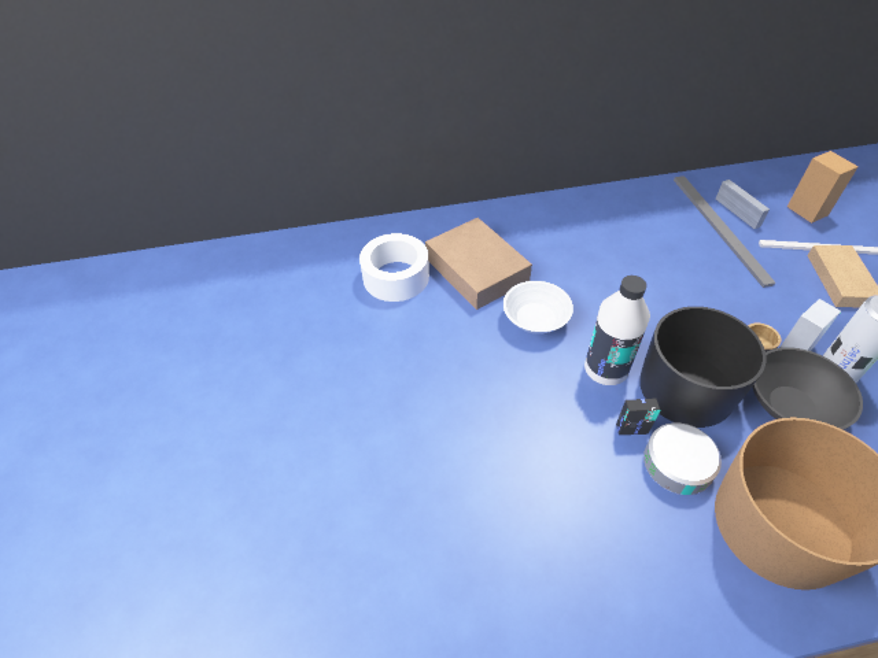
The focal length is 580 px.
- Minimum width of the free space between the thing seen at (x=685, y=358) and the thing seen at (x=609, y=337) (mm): 11
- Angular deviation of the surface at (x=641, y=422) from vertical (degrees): 0
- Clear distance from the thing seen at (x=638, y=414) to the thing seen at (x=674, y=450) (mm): 9
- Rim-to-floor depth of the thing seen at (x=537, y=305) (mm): 27
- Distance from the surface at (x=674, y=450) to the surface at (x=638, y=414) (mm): 58
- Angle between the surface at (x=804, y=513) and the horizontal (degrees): 0
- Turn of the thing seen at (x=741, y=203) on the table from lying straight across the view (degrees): 65
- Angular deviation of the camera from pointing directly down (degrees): 40
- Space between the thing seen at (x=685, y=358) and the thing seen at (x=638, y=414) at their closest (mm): 23
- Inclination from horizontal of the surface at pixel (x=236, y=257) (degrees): 0
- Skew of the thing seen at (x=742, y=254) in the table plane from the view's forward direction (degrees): 11
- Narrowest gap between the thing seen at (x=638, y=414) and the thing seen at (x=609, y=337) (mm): 63
